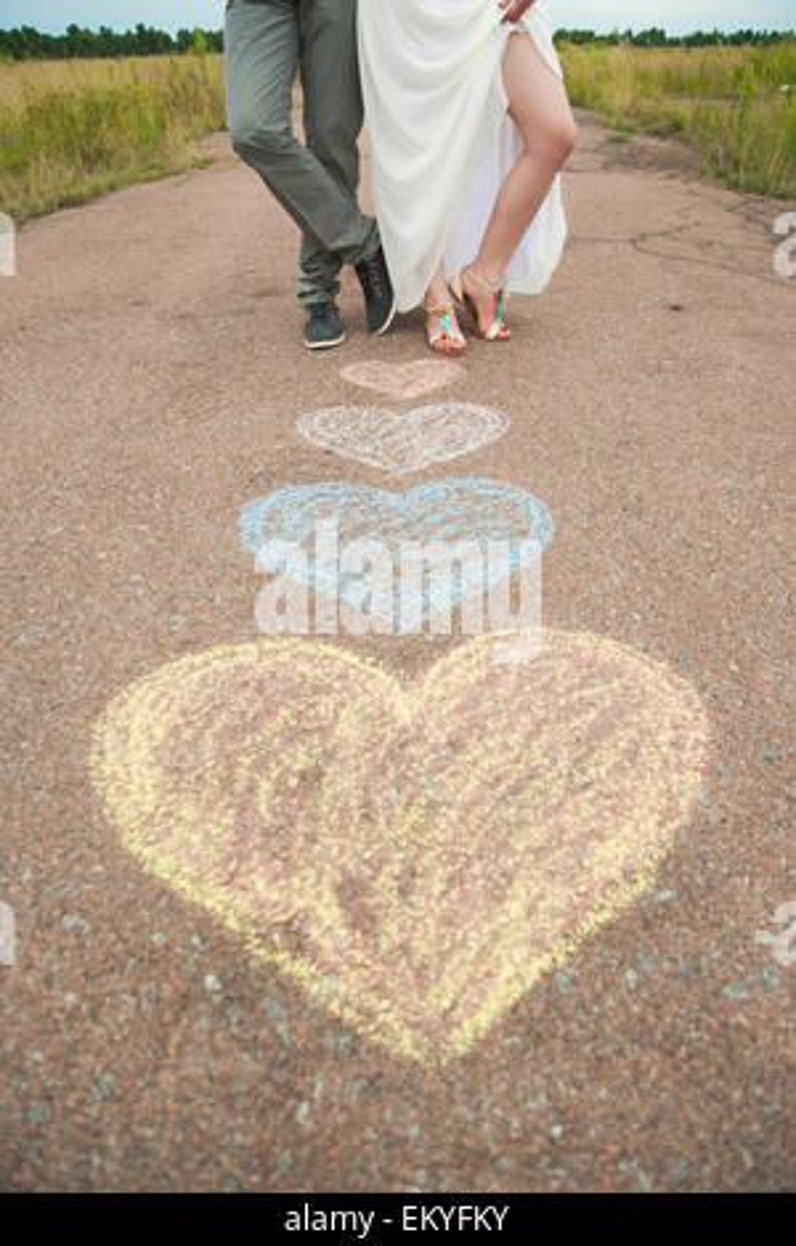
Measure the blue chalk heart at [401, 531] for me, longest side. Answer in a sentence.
The span of the blue chalk heart at [401, 531] along its longest direction is 49 centimetres.

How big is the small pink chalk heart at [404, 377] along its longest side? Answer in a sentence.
In real life, the small pink chalk heart at [404, 377] is about 26 centimetres long.

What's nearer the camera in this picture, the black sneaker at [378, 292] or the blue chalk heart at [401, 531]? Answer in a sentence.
Between the black sneaker at [378, 292] and the blue chalk heart at [401, 531], the one closer to the camera is the blue chalk heart.

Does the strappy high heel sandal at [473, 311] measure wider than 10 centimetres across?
nope

